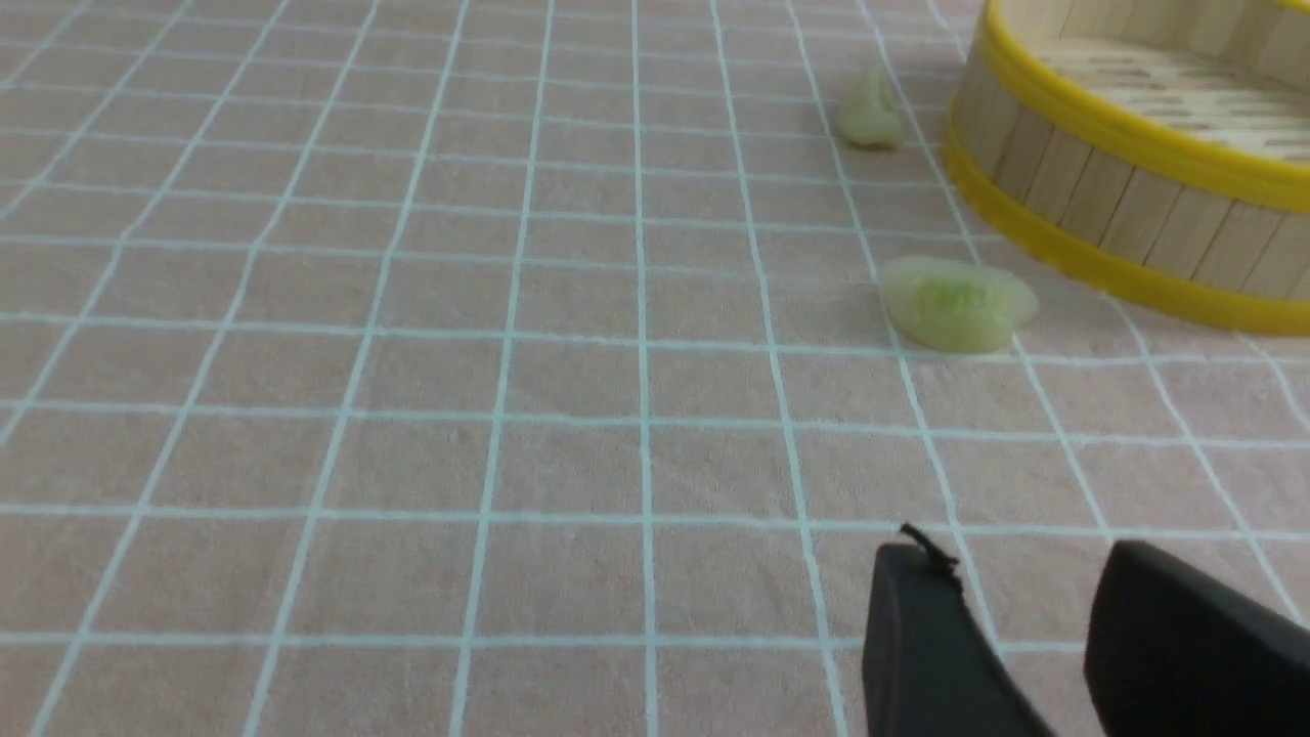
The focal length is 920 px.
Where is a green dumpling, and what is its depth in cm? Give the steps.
Pixel: (962, 305)
Edge pixels: (883, 296), (1031, 319)
Size in the image = sqrt((1031 - 883)^2 + (319 - 296)^2) = 150 px
Actual size: about 5.8 cm
Depth = focal length * actual size / size in the image = 920 * 5.8 / 150 = 35.6 cm
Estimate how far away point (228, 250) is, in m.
0.35
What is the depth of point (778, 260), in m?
0.38
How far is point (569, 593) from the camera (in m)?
0.25
